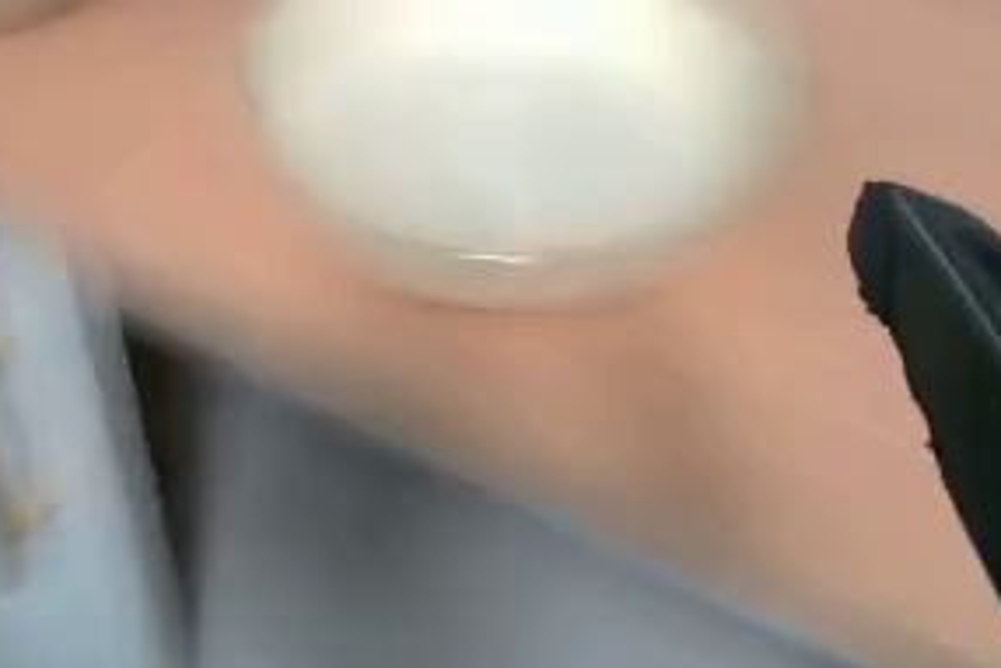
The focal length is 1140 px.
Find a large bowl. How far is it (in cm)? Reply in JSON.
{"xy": [530, 103], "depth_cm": 28.4}
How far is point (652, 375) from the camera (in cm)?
21.7
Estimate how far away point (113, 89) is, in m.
0.291
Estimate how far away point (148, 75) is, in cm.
29.7
